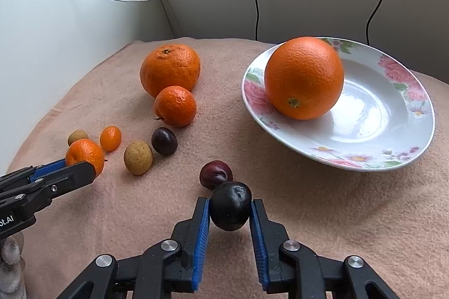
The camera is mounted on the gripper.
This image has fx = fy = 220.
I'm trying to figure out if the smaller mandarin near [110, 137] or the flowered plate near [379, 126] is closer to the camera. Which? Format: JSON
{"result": "flowered plate"}
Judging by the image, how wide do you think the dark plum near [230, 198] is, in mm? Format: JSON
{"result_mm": 22}
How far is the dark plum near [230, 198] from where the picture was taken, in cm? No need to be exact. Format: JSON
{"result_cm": 11}
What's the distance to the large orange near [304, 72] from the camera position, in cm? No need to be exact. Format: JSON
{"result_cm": 13}
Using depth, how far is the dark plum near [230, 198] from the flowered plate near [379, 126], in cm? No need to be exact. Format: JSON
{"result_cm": 14}
